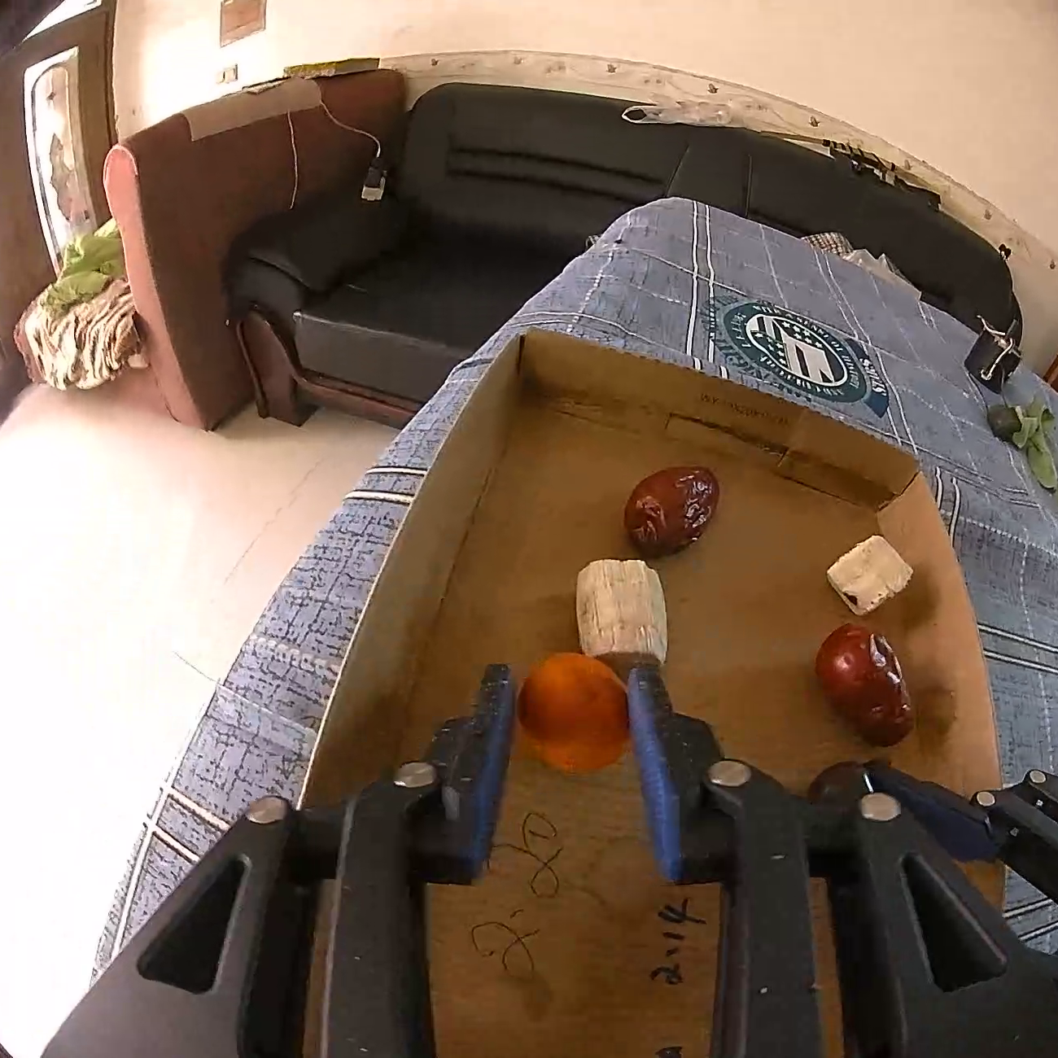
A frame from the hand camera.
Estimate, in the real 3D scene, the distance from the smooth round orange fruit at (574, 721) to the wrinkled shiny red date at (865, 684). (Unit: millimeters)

99 mm

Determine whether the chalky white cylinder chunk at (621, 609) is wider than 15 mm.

yes

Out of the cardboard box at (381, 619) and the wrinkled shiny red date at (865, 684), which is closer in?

the cardboard box

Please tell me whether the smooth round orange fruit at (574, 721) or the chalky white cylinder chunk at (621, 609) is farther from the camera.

the chalky white cylinder chunk

